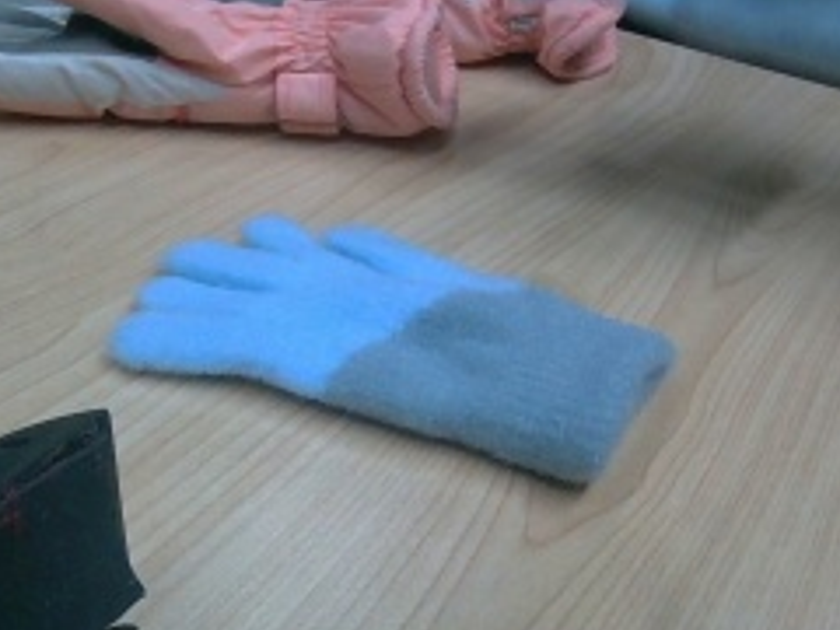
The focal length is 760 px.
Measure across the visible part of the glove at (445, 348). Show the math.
True size ≈ 13.2 cm
Opposite edges: (161, 275), (642, 400)
Size in pixels = √((642 − 161)² + (400 − 275)²) = 497 px
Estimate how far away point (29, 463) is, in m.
0.073
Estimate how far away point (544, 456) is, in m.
0.166
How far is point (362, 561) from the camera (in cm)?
15.1
